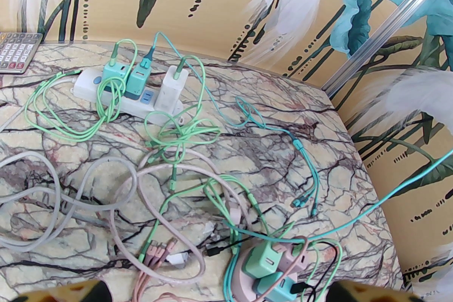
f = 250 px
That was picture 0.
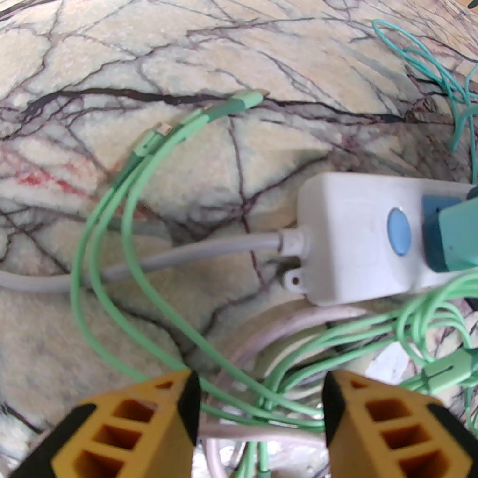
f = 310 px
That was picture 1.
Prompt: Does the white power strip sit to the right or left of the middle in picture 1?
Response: Right.

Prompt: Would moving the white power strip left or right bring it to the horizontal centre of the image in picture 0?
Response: Right.

